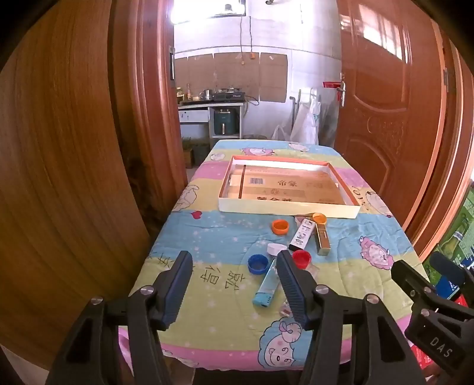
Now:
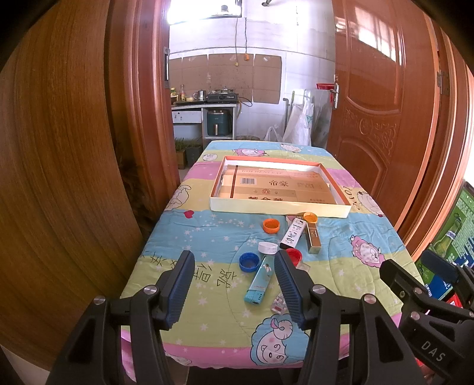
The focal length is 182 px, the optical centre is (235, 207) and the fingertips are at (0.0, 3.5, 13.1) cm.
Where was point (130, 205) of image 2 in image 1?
[137, 205]
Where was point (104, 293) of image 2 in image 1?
[111, 295]
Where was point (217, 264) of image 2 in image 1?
[226, 266]
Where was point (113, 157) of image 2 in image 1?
[120, 157]
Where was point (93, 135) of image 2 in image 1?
[98, 135]
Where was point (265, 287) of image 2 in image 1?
[274, 289]
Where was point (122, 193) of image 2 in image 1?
[129, 194]
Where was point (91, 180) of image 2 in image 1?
[98, 180]
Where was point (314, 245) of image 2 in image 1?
[323, 247]
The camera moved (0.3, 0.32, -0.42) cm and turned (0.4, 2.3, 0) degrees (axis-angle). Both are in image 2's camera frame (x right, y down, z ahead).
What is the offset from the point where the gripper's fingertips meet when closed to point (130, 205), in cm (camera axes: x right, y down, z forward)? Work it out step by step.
Match in image 1: (137, 205)
Lens distortion: too large to triangulate
Depth by eye ~ 27.3 cm
Right of the camera ~ -17.9 cm
Down from the camera ~ -0.3 cm
Offset = (right, down, depth) - fingertips = (-17.9, -0.3, 27.3) - (0.0, 3.5, 13.1) = (-17.9, -3.8, 14.2) cm
Between the fingers? no
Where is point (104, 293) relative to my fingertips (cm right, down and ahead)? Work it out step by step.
Match in image 1: (111, 295)
Lens distortion: too large to triangulate
Depth by eye ~ 19.0 cm
Right of the camera ~ -19.0 cm
Down from the camera ~ 12.6 cm
Offset = (right, down, depth) - fingertips = (-19.0, 12.6, 19.0) - (0.0, 3.5, 13.1) = (-19.0, 9.1, 5.9) cm
Between the fingers? no
